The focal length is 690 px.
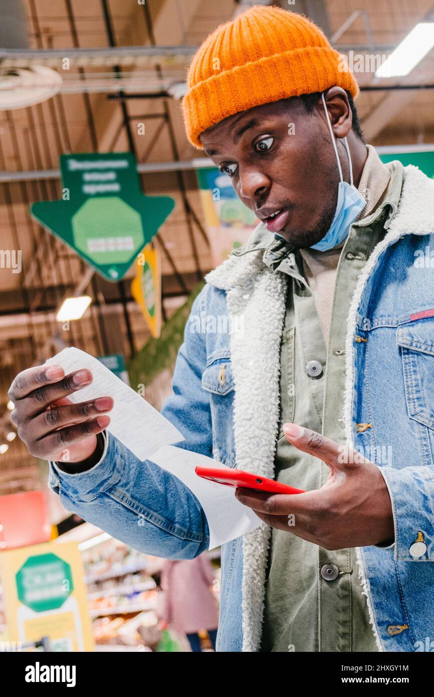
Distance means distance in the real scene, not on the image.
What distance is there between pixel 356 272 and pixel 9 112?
19.5 feet

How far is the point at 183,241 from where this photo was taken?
24.7ft

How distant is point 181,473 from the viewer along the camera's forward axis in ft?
4.05

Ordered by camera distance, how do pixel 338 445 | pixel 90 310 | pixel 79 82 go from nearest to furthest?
pixel 338 445
pixel 79 82
pixel 90 310

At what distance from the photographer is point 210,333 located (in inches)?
55.2

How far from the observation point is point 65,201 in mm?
3609

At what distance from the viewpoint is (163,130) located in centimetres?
656

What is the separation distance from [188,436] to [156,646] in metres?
3.79

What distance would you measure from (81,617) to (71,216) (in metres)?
2.59

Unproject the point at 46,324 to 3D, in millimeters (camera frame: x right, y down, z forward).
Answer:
(-2045, -292, 8320)

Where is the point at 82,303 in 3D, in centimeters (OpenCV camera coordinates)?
(-152, -51, 785)

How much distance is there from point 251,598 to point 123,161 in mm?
3212

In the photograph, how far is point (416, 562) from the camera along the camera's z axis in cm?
109

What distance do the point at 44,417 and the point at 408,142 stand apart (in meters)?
6.23

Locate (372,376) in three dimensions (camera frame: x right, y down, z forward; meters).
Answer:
(0.26, 0.05, 1.16)

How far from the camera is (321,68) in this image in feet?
4.51

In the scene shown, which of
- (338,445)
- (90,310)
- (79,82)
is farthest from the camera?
(90,310)

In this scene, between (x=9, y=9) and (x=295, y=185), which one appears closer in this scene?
(x=295, y=185)

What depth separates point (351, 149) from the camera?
141 cm

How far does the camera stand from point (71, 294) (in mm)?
8117

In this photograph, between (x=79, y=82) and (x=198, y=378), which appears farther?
(x=79, y=82)

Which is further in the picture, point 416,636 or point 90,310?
point 90,310

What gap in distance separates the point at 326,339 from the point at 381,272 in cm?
15
